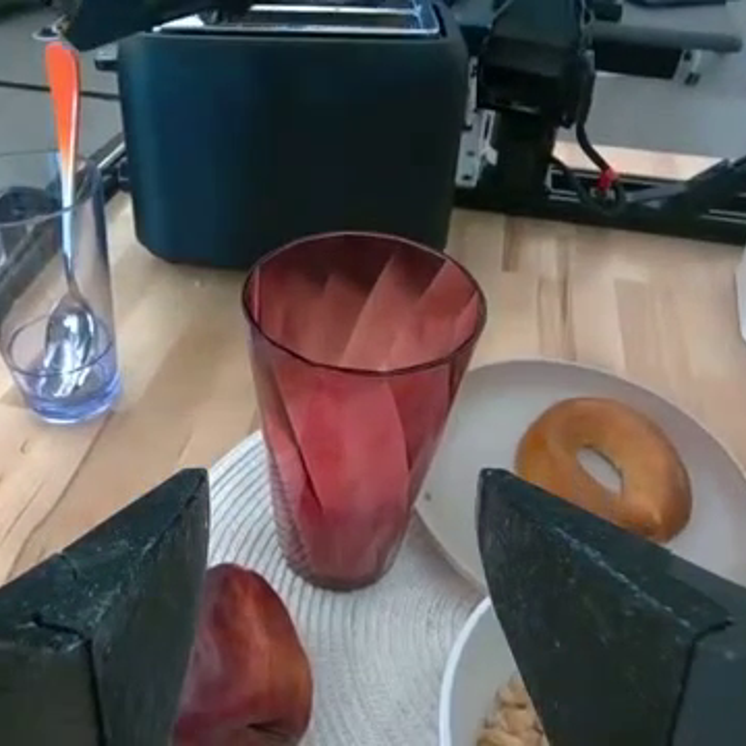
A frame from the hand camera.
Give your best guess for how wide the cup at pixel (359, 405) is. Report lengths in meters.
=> 0.077 meters, roughly.
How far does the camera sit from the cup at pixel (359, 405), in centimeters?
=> Approximately 23.1 centimeters.
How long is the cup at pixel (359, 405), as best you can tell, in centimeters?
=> 14.5 centimeters end to end.
